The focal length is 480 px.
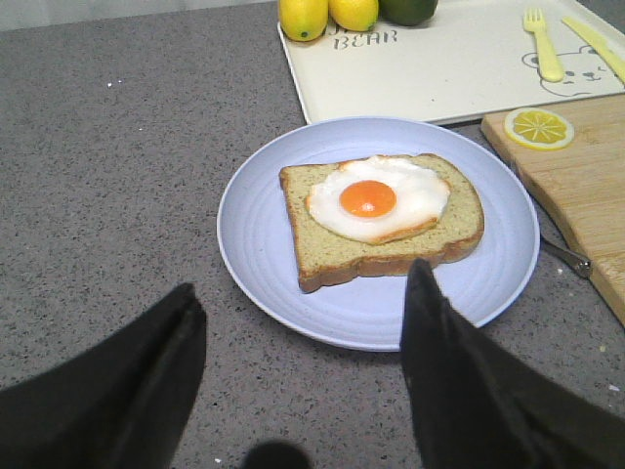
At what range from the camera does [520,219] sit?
0.343 meters

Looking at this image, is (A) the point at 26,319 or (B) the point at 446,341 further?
(A) the point at 26,319

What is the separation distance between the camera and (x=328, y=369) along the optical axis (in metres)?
0.295

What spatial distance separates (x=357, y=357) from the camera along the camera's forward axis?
11.82 inches

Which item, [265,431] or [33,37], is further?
[33,37]

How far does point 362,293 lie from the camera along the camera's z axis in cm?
32.8

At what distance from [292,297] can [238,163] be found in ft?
0.533

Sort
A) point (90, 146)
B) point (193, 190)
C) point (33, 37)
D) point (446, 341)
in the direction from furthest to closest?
point (33, 37) > point (90, 146) > point (193, 190) > point (446, 341)

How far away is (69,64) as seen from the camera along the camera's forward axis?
583 millimetres

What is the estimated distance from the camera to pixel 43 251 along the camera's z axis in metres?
0.373

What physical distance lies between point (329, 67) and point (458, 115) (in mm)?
167

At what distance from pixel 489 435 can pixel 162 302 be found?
0.067 m

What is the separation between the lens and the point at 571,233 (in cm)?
34.3

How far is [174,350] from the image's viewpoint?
94 mm

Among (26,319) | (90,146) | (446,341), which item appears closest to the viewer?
(446,341)

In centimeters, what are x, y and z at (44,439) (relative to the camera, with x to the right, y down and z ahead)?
(-3.3, 2.8, 6.0)

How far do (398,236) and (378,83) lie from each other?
0.800 feet

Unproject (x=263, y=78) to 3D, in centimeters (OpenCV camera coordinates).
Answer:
(-5.6, -15.1, 54.0)

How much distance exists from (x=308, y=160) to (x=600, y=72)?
337 millimetres

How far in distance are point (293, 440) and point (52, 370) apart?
21.8 cm

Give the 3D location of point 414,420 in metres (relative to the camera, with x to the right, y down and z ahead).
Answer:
(0.022, 0.046, 0.107)

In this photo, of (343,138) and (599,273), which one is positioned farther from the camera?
(343,138)

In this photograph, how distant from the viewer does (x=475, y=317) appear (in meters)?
0.296
